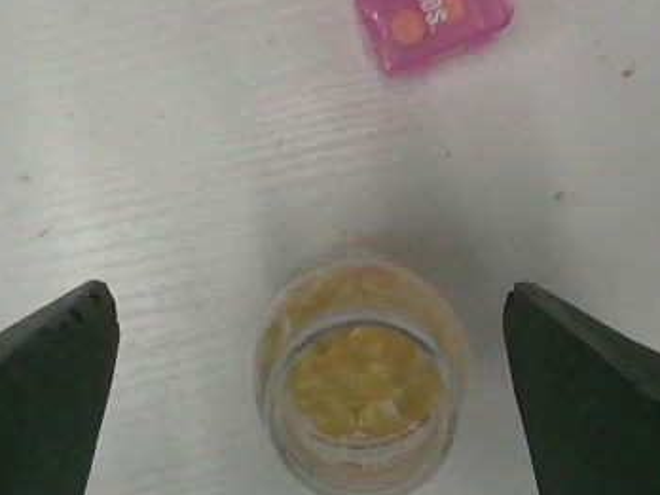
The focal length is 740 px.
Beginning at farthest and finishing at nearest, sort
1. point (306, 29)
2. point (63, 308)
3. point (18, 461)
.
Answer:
point (306, 29)
point (63, 308)
point (18, 461)

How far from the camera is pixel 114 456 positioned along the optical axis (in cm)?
23.2

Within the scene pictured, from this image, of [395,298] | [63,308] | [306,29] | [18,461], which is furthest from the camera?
[306,29]

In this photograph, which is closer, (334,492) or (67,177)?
(334,492)

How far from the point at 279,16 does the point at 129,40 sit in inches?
1.85

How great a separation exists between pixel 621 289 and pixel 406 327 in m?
0.108

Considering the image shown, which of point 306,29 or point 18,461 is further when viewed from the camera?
point 306,29

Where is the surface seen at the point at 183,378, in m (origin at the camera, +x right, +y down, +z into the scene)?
(-0.046, 0.040, 0.230)

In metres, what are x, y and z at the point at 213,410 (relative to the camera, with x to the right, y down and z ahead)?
(-0.036, 0.050, 0.230)

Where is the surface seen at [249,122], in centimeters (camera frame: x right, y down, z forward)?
(-2.5, -3.8, 22.5)

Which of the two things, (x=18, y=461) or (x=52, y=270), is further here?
(x=52, y=270)

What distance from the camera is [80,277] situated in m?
0.229

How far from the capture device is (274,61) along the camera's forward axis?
22.3cm

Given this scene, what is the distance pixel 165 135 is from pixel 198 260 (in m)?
0.040

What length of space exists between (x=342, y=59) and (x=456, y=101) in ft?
0.121

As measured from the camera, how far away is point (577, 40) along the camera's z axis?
0.221 m

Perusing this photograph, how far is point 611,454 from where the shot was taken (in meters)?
0.100

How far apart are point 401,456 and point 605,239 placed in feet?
0.381

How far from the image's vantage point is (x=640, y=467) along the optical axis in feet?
0.301

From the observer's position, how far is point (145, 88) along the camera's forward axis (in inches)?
8.85

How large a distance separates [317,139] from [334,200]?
0.019 meters

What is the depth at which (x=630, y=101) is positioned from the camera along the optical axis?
0.727ft

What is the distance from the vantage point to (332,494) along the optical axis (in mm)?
143
